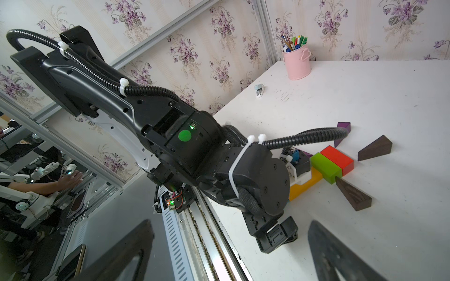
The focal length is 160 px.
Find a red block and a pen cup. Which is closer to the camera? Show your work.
Red block: pixel (330, 152), depth ≈ 35.7 cm
Pen cup: pixel (296, 59), depth ≈ 62.8 cm
Comparison: 35.7 < 62.8
Answer: red block
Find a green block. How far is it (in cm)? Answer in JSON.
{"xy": [328, 169], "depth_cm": 33.5}
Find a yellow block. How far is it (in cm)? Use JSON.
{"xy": [316, 175], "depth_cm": 35.4}
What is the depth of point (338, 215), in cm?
29.9
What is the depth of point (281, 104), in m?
0.606
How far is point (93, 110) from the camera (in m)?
0.313
